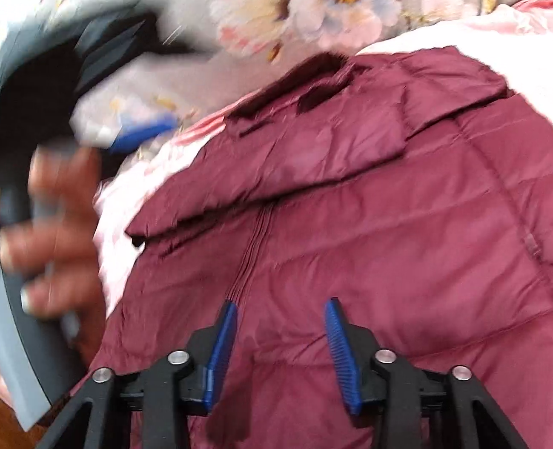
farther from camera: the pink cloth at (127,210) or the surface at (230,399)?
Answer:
pink cloth at (127,210)
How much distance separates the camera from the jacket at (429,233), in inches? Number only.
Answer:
4.3
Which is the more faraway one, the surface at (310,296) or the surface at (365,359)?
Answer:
surface at (310,296)
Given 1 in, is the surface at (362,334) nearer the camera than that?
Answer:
No
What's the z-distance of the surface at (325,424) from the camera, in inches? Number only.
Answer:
2.8
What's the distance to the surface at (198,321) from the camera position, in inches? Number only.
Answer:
6.2
